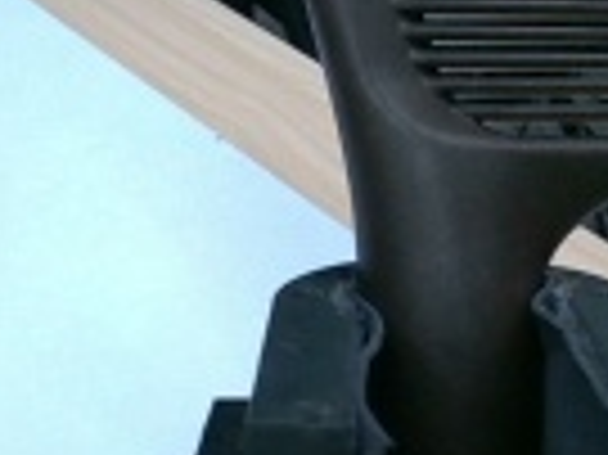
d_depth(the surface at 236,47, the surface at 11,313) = 175 mm.
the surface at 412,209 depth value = 81 mm.
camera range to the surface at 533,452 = 87 mm.
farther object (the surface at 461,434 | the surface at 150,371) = The surface at 150,371.
